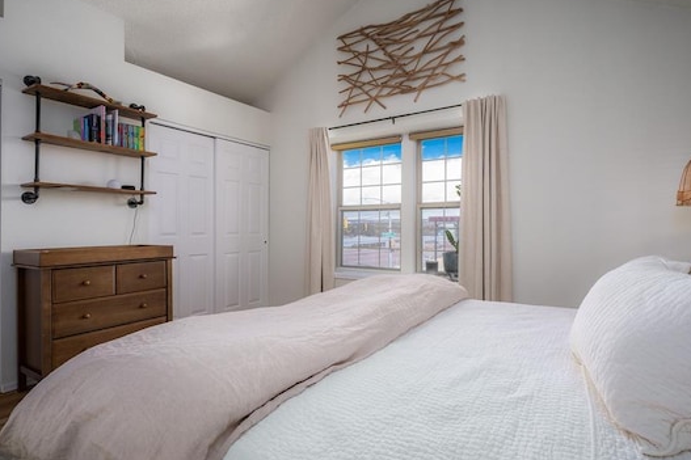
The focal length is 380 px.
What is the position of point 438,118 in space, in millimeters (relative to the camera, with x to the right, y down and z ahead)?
(831, -1005, 3420)

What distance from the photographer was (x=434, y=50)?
3.40m

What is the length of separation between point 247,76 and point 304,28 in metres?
0.82

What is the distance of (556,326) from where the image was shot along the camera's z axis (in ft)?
5.10

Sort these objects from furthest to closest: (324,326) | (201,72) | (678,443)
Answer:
1. (201,72)
2. (324,326)
3. (678,443)

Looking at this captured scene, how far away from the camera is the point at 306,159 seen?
420 centimetres

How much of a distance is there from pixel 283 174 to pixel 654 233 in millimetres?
3348

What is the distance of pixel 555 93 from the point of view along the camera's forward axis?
290 cm

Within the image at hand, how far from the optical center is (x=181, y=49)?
11.4 feet

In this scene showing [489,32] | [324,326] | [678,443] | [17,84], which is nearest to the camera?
[678,443]

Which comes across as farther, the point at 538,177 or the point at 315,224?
the point at 315,224

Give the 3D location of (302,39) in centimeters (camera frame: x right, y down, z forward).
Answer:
(-47, -206, 404)

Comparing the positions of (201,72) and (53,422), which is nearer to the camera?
(53,422)

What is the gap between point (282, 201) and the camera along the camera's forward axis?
4394 millimetres

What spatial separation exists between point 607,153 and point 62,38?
3.98m

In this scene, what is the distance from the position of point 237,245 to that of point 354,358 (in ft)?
10.4

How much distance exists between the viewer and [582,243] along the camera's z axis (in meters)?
2.83

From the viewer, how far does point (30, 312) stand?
2.37 meters

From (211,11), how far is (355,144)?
181 cm

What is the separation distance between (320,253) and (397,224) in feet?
2.82

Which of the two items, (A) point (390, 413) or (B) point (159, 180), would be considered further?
(B) point (159, 180)

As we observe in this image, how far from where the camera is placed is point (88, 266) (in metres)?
2.40

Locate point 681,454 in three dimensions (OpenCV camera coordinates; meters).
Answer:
(0.59, 0.40, 0.71)
